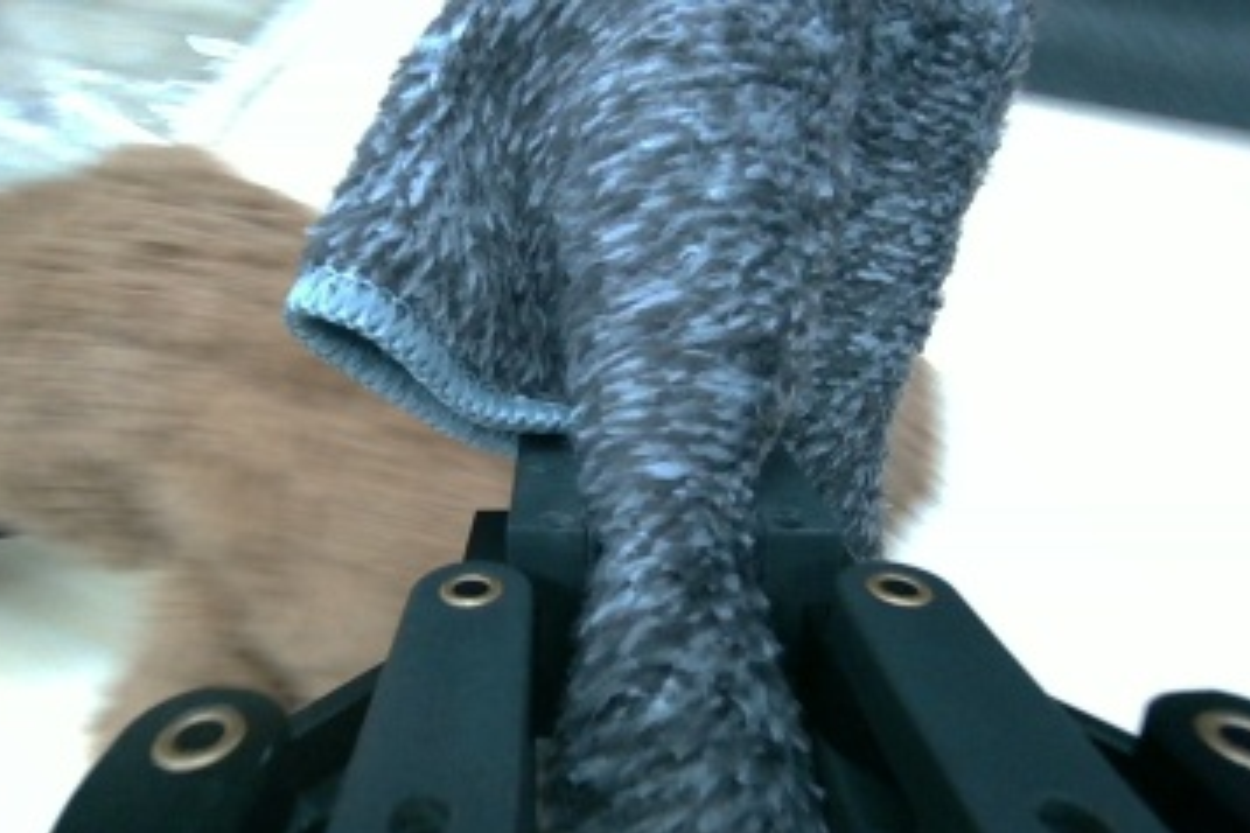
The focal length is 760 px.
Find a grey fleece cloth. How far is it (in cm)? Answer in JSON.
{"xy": [632, 246], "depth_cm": 8.5}
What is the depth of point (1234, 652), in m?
0.24
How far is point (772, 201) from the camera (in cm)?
8.4
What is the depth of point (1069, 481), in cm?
27.2
